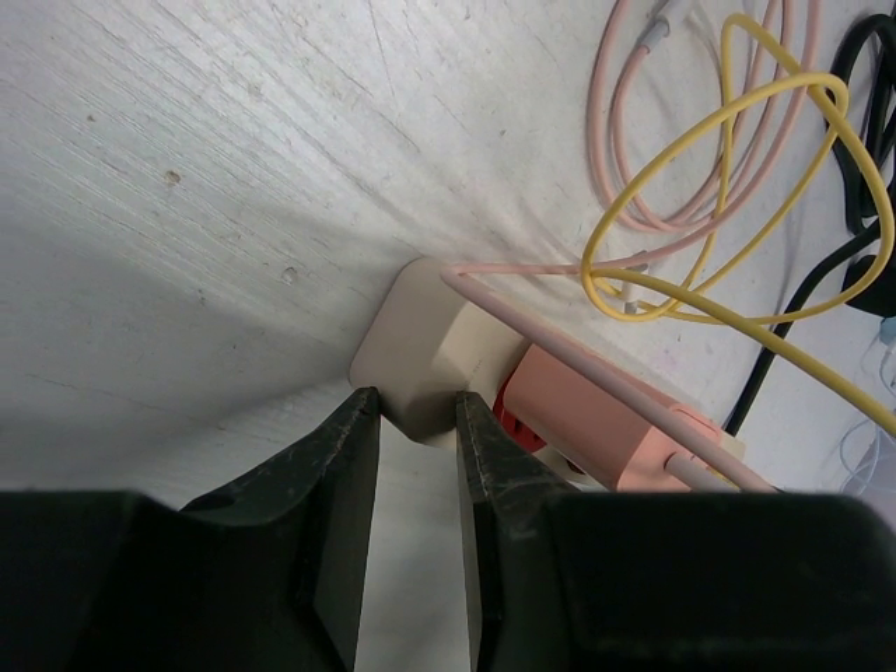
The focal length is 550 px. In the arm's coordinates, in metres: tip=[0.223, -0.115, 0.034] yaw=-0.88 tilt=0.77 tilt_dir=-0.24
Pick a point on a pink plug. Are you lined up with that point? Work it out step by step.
Pink plug: pixel (602, 427)
Spot straight below the gripper: (417, 403)
Gap right in the image: about 0.028 m
Gap up in the image: about 0.001 m
Image right, in the arm's axes = (cos(yaw), sin(yaw)) = (cos(-0.88), sin(-0.88)) = (0.637, -0.771)
Image up, in the arm's axes = (-sin(yaw), cos(yaw)) = (0.771, 0.637)
Move = gap right * image right + gap up * image up = 0.028 * (0.637, -0.771) + 0.001 * (0.771, 0.637) = (0.019, -0.021) m
New position = tip + move = (0.223, -0.115) + (0.019, -0.021) = (0.242, -0.136) m
Distance to move = sqrt(0.019^2 + (-0.021)^2) = 0.028 m
Lined up (within 0.02 m)? 0.028 >= 0.02, so no
